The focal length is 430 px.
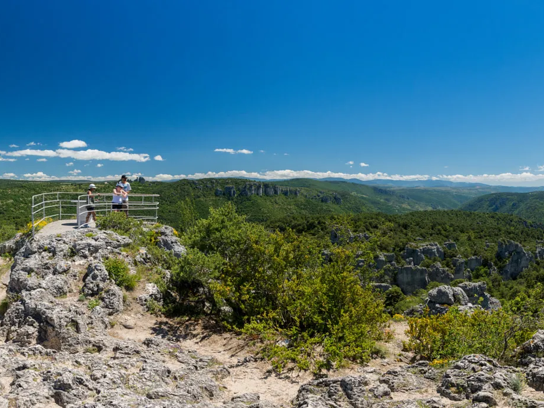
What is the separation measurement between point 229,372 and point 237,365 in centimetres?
48

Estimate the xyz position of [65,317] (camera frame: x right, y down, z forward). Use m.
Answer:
(-4.72, 2.69, 10.97)

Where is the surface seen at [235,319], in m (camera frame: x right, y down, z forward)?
(-0.91, 3.28, 12.40)

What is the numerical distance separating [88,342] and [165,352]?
1725 mm

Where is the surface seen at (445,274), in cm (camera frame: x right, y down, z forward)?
(2486, 1006, 5783)

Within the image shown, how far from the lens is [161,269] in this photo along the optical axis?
52.6 feet

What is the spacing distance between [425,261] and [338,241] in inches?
2199

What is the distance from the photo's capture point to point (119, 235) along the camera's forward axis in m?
17.6

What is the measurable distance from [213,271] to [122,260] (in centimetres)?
394

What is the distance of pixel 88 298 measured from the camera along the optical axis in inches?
522

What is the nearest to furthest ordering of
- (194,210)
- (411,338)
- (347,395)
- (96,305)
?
(347,395), (411,338), (96,305), (194,210)

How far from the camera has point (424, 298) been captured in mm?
31439

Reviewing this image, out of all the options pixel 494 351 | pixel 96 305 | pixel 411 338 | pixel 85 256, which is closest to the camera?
pixel 494 351

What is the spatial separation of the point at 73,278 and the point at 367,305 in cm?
932

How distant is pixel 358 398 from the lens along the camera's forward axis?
699cm

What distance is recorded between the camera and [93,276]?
1395 centimetres

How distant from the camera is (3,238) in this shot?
27.6 m

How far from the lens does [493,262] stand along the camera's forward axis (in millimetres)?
71157

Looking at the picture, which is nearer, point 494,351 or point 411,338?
point 494,351

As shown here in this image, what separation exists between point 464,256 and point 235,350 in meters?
72.0

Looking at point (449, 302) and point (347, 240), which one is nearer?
point (347, 240)

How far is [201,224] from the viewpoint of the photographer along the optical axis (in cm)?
1571

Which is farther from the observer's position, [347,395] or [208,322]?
[208,322]
